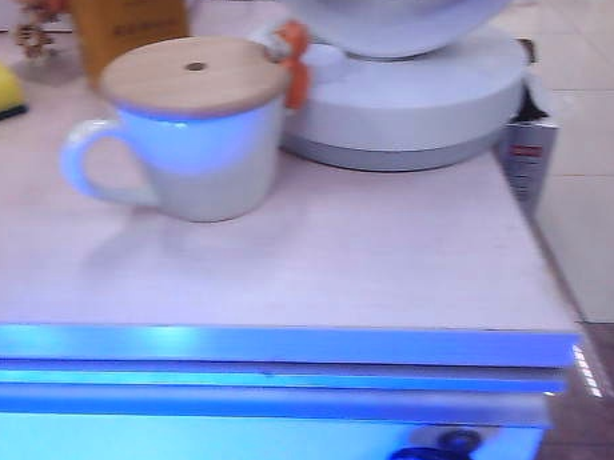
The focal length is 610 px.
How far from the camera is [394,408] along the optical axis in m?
0.316

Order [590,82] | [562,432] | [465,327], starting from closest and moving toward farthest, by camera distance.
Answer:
[465,327], [562,432], [590,82]

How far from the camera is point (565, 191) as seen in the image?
5.900 feet

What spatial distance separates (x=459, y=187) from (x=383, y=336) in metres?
0.138

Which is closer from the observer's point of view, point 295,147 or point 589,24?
point 295,147

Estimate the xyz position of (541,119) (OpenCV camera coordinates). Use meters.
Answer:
(0.460, -0.218, 1.211)

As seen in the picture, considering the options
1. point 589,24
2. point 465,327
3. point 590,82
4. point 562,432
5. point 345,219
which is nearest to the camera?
point 465,327

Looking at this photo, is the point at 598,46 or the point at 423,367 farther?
the point at 598,46

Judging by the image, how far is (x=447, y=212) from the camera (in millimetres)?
364

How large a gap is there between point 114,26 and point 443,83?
25.2cm

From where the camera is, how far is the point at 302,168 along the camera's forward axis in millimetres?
405

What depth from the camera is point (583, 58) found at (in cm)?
263.0

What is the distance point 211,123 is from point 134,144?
4.6 cm

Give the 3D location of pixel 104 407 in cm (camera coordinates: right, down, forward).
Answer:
(-10.5, 9.3, 31.4)

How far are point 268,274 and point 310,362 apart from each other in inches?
2.01

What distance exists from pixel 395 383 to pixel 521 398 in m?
0.067

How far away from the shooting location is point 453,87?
1.262 feet

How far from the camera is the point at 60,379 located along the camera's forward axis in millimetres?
306

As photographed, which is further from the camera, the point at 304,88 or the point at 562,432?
the point at 562,432

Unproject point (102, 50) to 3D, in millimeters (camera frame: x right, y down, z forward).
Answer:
(-159, -139, 469)

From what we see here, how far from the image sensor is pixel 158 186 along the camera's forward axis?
33.7cm

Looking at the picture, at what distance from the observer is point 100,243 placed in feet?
1.117

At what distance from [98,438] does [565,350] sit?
248mm
